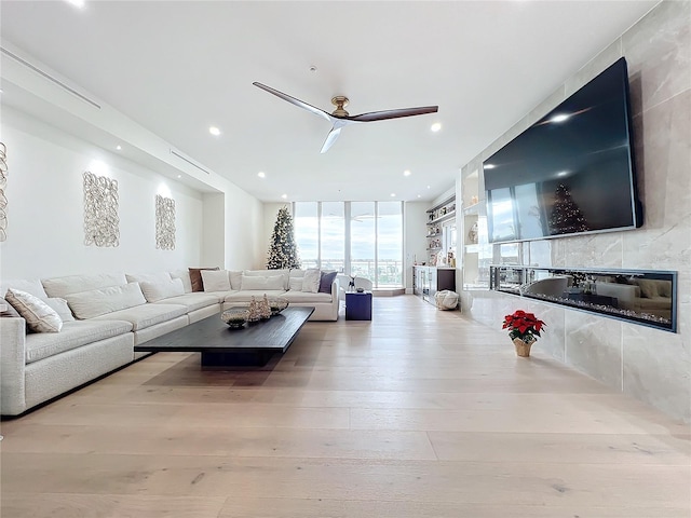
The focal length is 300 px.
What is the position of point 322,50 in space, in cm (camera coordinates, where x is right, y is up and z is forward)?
(-19, 171, 247)

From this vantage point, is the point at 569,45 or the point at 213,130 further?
the point at 213,130

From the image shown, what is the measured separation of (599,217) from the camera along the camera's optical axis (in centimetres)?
244

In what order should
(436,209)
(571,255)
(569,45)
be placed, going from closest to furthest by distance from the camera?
1. (569,45)
2. (571,255)
3. (436,209)

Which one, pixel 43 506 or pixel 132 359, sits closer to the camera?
pixel 43 506

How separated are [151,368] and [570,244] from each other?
422cm

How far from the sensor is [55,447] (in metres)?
1.68

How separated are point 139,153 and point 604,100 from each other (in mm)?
5195

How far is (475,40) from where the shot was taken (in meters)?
2.36

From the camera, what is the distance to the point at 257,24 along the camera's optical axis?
2.21m

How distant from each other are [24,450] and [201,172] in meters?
4.88

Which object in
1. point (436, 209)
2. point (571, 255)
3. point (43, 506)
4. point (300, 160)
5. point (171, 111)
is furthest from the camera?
point (436, 209)

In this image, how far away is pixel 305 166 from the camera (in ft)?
18.5

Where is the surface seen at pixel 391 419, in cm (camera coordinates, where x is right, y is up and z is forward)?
(30, -105, 197)

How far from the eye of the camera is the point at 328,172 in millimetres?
5988

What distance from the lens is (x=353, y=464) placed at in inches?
60.5

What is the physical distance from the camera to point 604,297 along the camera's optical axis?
2.53m

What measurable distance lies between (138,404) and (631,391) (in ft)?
12.0

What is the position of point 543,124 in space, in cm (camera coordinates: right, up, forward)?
(198, 134, 301)

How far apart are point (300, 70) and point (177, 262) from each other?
14.7 feet

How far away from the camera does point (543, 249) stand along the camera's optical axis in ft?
10.8

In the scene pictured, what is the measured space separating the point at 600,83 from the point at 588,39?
38 centimetres

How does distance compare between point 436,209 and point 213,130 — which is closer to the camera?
point 213,130
